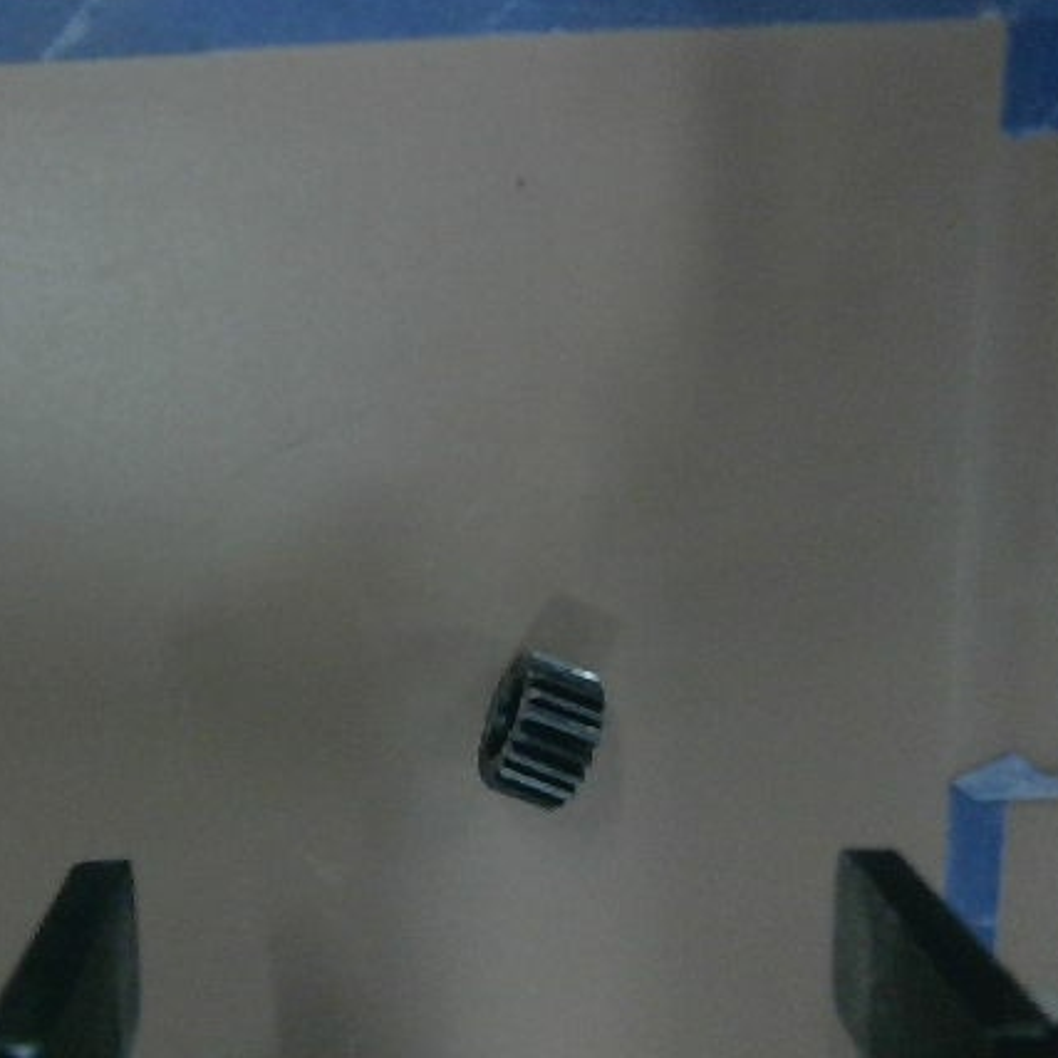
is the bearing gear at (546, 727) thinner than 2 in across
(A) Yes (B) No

A

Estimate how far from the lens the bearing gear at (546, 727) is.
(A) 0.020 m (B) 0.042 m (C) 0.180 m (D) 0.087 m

C

